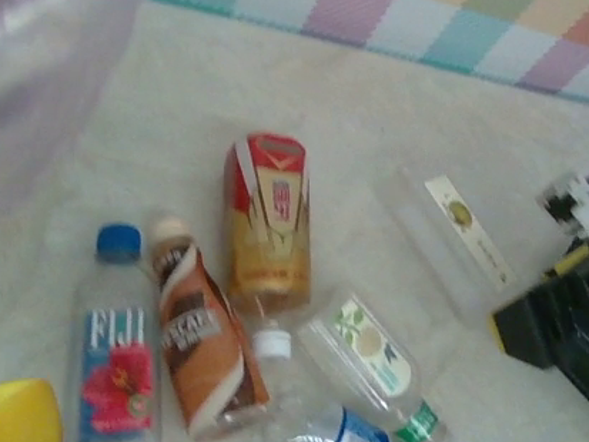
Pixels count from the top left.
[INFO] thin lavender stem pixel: no thin lavender stem in view
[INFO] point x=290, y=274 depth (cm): 42.1
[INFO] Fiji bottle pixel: x=116, y=345
